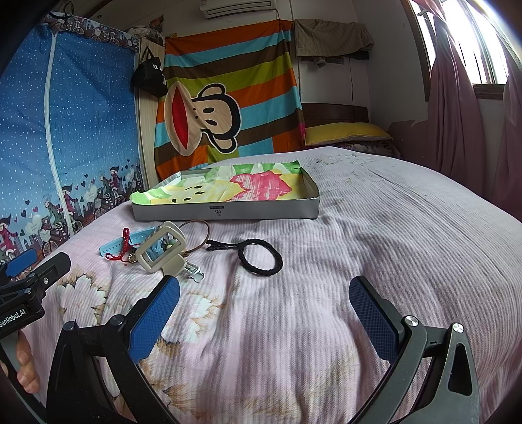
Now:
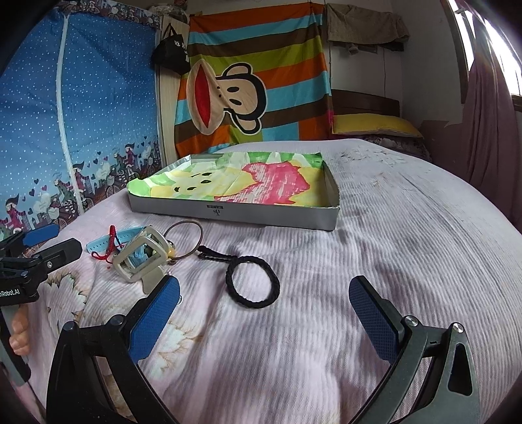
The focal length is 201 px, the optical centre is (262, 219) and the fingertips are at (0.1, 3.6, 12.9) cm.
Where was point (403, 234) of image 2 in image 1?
[375, 212]
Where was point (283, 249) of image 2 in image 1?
[278, 234]
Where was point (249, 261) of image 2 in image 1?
[254, 243]
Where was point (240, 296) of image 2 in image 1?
[253, 266]
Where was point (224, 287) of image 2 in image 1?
[237, 263]
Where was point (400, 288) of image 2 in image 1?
[378, 246]
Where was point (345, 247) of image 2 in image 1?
[329, 226]
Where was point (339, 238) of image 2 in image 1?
[322, 222]
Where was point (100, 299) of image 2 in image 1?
[124, 288]
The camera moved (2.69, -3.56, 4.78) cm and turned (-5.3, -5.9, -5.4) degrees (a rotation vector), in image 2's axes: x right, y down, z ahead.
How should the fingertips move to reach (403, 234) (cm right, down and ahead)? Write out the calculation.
In image 1: (375, 212)
Lens distortion: too large to triangulate
Depth ≈ 20.5 cm
Right of the camera ≈ 17.6 cm
Down from the camera ≈ 1.8 cm
Offset = (right, down, depth) - fingertips = (17.6, 1.8, 20.5) - (0.1, 3.6, 12.9) = (17.5, -1.8, 7.6) cm
Would closing now pinch that exact spot? no
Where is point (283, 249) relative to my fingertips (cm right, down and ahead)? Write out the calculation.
In image 1: (278, 234)
Lens distortion: small
With the camera's turn undone = (278, 234) rotated by (5.3, 5.9, 5.4) degrees = (298, 218)
Parallax in y = 218 - 249 = -31 px
Pixels from centre = 218 - 219 = -1 px
Depth = (focal length × move down - pixels from centre × move ahead) / parallax = (201 × (-3.56) - (-1) × 4.78) / (-31) = (-715.56 - (-4.78)) / (-31) = -710.78 / (-31) = 22.9 cm
Right of the camera = (x - centre x) × depth / focal length = (283 - 262) × 22.9 / 201 = 2.4 cm
Down from the camera = (y - centre y) × depth / focal length = (249 - 219) × 22.9 / 201 = 3.4 cm
Offset = (right, down, depth) - fingertips = (2.4, 3.4, 22.9) - (0.1, 3.6, 12.9) = (2.3, -0.2, 10.0) cm
Would closing now pinch that exact spot? no
